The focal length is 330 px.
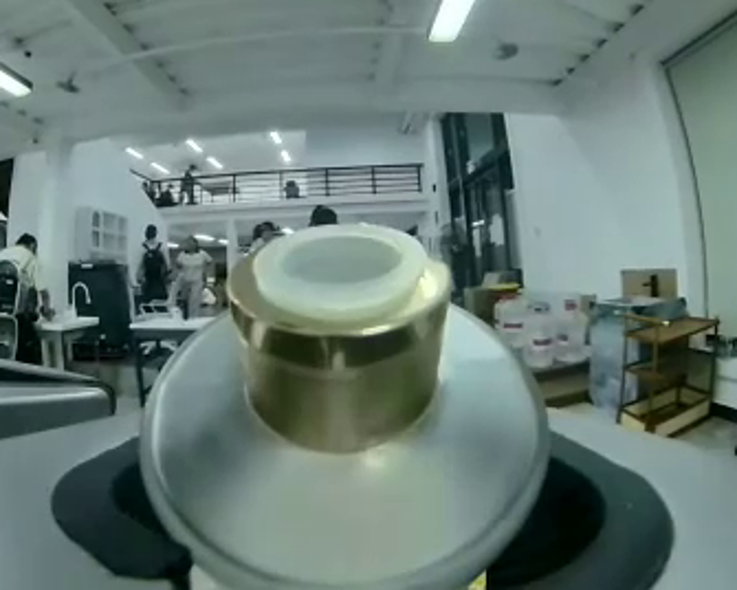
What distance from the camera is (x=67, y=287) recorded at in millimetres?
2707

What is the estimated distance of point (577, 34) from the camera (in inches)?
75.03

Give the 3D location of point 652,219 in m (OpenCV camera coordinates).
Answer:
(2.242, -0.506, 2.137)

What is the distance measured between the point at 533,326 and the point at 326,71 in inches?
114.90

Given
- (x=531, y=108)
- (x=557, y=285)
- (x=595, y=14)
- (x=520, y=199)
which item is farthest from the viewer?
(x=520, y=199)

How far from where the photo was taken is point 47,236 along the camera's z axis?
7.939 feet

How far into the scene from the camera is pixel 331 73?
8.092ft

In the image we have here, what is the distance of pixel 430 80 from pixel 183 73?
2219 mm

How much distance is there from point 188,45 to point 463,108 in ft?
7.953

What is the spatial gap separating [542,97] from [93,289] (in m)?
4.993

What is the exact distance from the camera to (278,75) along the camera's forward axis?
2402 mm

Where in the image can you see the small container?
(342, 425)

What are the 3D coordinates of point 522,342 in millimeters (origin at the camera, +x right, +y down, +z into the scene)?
(1447, 472, 3037)

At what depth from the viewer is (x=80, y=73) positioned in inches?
69.81

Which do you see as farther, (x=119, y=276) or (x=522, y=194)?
(x=522, y=194)

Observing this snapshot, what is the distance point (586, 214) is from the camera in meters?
2.910

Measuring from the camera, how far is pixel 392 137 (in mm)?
6089

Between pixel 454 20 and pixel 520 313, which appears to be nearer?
pixel 454 20
